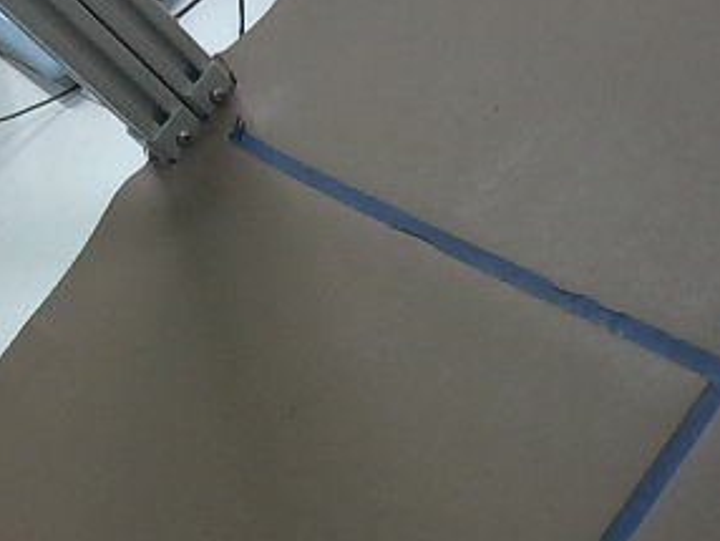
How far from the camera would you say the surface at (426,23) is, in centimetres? 65.8 cm.
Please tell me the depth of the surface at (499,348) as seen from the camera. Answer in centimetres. 51.7 cm.
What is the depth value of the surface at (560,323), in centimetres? 50.6 cm.
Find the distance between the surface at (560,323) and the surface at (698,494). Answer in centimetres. 10.3 cm.
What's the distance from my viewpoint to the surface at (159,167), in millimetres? 723 mm.
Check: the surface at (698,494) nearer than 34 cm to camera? No.
